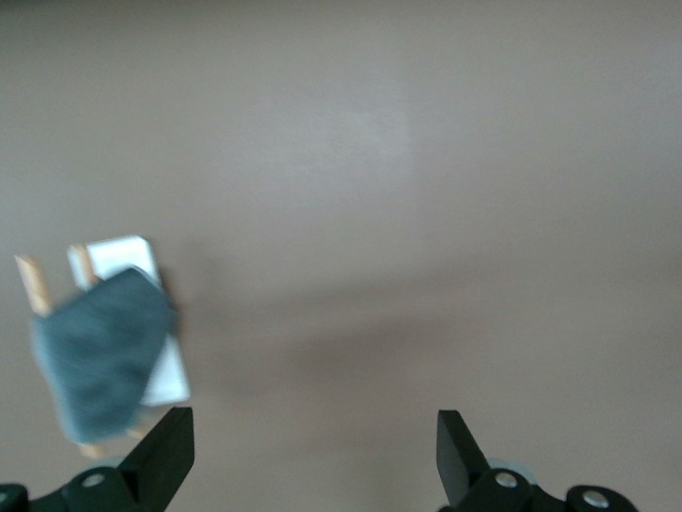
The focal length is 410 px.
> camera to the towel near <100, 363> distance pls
~0.466 meters.
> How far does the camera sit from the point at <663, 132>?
~0.539 meters.
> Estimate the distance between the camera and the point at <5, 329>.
~0.587 meters.
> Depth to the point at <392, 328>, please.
~0.586 meters.
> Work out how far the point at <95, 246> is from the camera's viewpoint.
~0.561 meters.
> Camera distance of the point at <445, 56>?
~0.523 meters.
